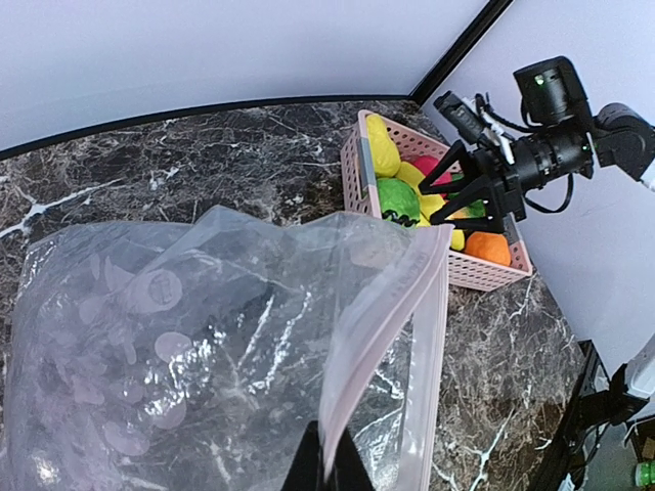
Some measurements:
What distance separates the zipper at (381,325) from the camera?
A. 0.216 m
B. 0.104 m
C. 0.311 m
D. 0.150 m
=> B. 0.104 m
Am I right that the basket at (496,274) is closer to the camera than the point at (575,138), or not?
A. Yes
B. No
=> B. No
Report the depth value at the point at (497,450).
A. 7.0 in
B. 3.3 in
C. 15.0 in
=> C. 15.0 in
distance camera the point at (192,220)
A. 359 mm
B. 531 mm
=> A. 359 mm
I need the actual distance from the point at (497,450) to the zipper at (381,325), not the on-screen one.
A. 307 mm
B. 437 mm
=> B. 437 mm
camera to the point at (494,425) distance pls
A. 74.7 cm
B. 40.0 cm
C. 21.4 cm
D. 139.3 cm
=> B. 40.0 cm
